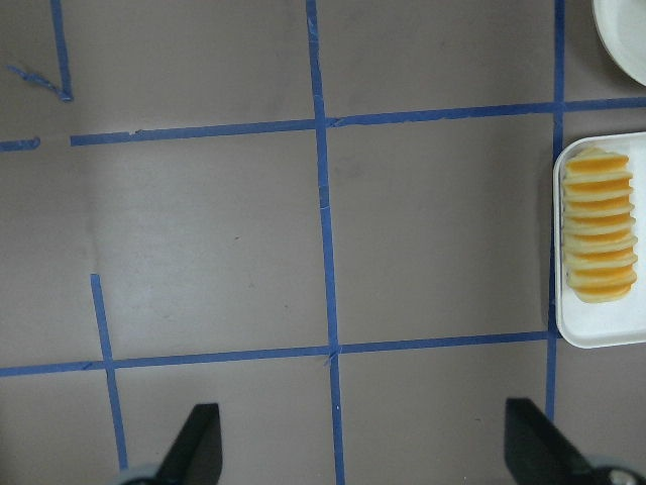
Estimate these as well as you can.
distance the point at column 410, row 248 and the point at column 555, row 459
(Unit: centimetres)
About 38.0 centimetres
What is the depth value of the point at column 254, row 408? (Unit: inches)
About 20.5 inches
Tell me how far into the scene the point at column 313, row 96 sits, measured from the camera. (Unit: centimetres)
About 46.0 centimetres
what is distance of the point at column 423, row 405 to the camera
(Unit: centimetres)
About 52.1 centimetres
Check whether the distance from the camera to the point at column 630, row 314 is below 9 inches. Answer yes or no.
No
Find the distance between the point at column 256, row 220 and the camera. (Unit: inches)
About 19.0 inches
